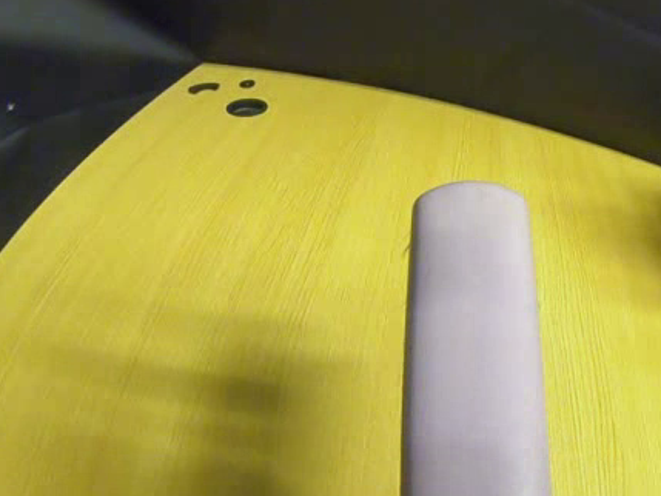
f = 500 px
Seen from the camera, which is farther off, the point at x=372, y=419 or the point at x=637, y=42? The point at x=637, y=42 is deeper.
Of the two, the point at x=610, y=408 and the point at x=449, y=285, which one is farther back? The point at x=610, y=408 is further away.
Quick one: how much further out is the point at x=587, y=298 than the point at x=114, y=379? Looks like 0.09 meters.
How far does the point at x=224, y=373 lie from the point of view of this shot? 0.34 meters from the camera.
Distance from the point at x=637, y=42 to the point at x=114, y=379? ~0.67 meters
